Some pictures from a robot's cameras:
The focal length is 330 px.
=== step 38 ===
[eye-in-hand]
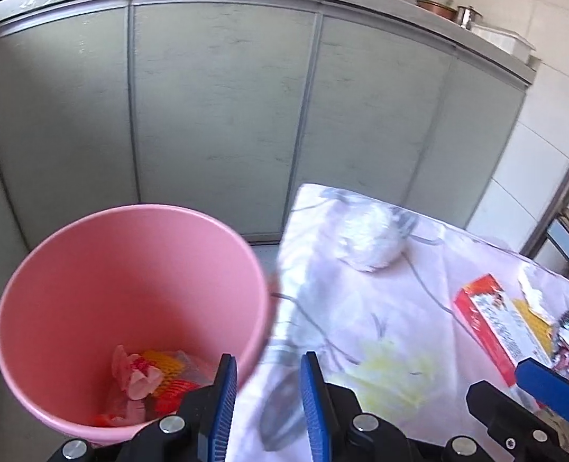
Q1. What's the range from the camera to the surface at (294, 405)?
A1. It's 7.0 inches away.

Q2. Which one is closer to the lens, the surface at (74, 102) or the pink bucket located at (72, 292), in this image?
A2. The nearer one is the pink bucket located at (72, 292).

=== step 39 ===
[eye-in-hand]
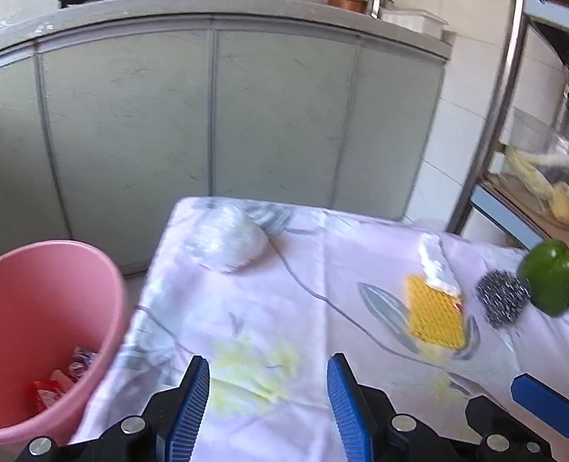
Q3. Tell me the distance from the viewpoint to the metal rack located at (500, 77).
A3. I'd say 17.0 inches.

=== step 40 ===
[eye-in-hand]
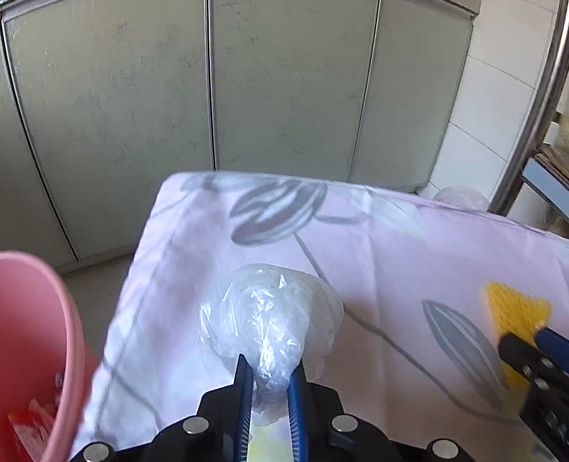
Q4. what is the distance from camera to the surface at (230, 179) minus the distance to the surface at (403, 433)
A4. Around 4.8 inches, I think.

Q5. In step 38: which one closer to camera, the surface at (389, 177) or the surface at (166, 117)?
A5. The surface at (166, 117) is nearer the lens.

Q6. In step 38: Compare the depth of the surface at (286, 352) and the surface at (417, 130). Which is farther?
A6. The surface at (417, 130) is more distant.

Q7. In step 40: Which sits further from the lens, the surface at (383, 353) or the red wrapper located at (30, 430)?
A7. Farther: the red wrapper located at (30, 430)

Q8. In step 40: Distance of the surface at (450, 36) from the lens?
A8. Close to 29.1 inches.

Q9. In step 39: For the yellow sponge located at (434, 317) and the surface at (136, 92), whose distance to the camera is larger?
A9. The surface at (136, 92), it's more distant.

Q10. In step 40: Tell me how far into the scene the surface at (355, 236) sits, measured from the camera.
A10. 9.4 inches, roughly.

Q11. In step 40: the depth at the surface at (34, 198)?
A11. About 22.4 inches.

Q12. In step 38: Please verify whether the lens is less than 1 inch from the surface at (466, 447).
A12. No.

